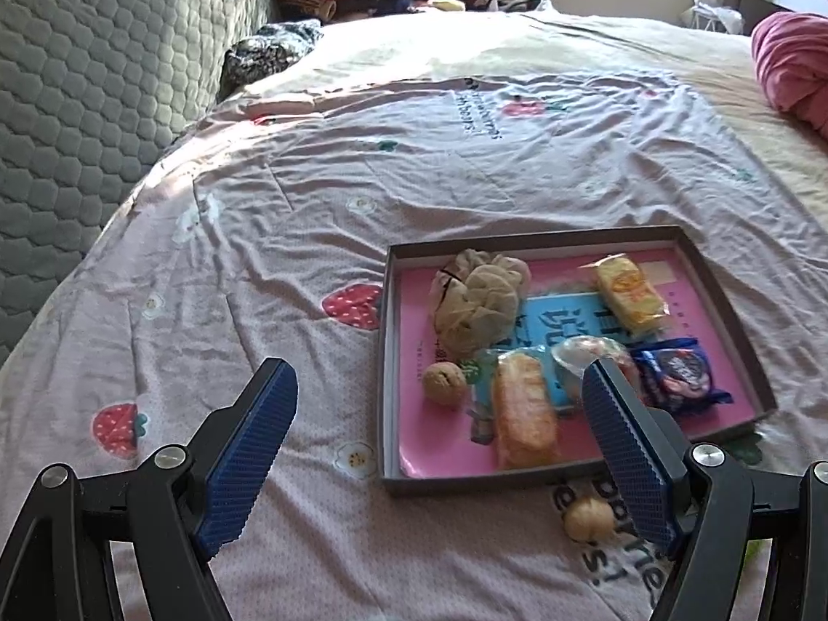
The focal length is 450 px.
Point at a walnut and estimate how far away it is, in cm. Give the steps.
Pixel: (444, 383)
Edges: (440, 362), (449, 407)
Size in the image = sqrt((449 - 440)^2 + (407 - 362)^2) = 46 px
Physical size: about 3.4 cm
Depth = focal length * physical size / size in the image = 450 * 3.4 / 46 = 33.3 cm
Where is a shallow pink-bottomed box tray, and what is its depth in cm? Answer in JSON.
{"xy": [718, 301], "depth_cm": 36.0}
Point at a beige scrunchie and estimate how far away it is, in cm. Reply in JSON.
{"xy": [479, 292], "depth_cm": 36.8}
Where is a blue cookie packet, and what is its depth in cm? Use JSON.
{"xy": [679, 372], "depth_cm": 30.2}
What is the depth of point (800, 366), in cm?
30.9
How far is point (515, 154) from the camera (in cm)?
58.8
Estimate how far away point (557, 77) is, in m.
0.83
